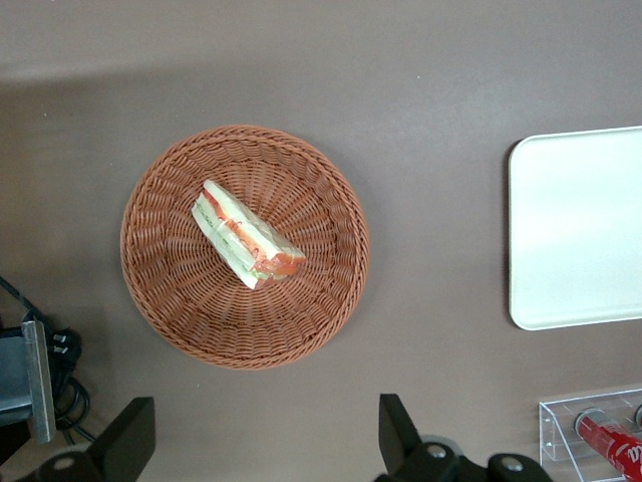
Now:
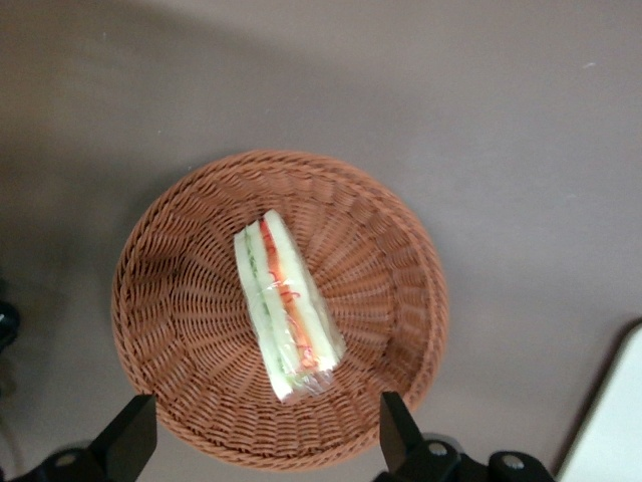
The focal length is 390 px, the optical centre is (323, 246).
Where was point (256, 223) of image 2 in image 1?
[201, 194]
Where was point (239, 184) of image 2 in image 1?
[177, 172]
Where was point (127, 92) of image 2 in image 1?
[78, 146]
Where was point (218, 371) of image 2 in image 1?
[226, 313]
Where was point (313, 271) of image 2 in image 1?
[256, 211]
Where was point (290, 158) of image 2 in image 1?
[199, 137]
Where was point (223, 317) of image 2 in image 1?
[211, 272]
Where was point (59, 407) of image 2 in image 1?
[132, 387]
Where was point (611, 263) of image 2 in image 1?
[471, 113]
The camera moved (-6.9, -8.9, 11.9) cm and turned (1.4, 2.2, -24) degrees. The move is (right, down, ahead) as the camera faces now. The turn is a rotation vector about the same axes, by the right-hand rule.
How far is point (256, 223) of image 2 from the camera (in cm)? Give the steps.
Match in image 1: (201, 194)
Lens distortion: small
With the camera's turn undone = (201, 194) rotated by (-1.4, -2.2, 24) degrees = (216, 154)
Disparity in y = 154 − 223 = -69 px
Pixels from centre = 154 − 246 = -92 px
Depth = (focal length × move down − pixels from centre × move ahead) ÷ disparity = (390 × (-8.9) − (-92) × 11.9) ÷ (-69) = (-3471 − (-1094.8)) ÷ (-69) = -2376.2 ÷ (-69) = 34.4 cm
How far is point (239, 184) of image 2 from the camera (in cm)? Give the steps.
Match in image 1: (177, 172)
Lens distortion: small
With the camera's turn undone = (177, 172) rotated by (-1.4, -2.2, 24) degrees = (202, 124)
Disparity in y = 124 − 184 = -60 px
Pixels from centre = 124 − 246 = -122 px
Depth = (focal length × move down − pixels from centre × move ahead) ÷ disparity = (390 × (-8.9) − (-122) × 11.9) ÷ (-60) = (-3471 − (-1451.8)) ÷ (-60) = -2019.2 ÷ (-60) = 33.7 cm
